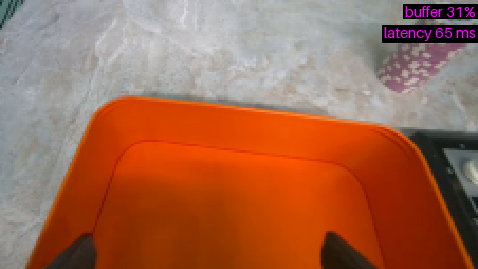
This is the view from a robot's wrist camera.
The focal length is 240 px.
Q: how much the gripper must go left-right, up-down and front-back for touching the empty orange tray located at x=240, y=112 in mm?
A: right by 21 mm, then up by 23 mm, then forward by 62 mm
